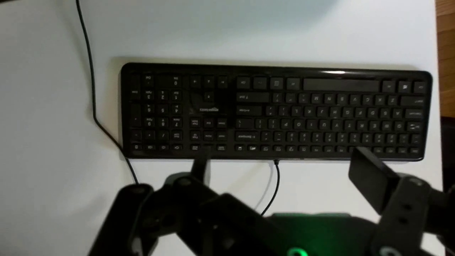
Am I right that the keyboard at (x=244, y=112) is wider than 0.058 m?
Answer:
Yes.
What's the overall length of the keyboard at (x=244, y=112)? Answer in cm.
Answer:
45.2
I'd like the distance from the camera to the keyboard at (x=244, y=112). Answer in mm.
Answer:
375
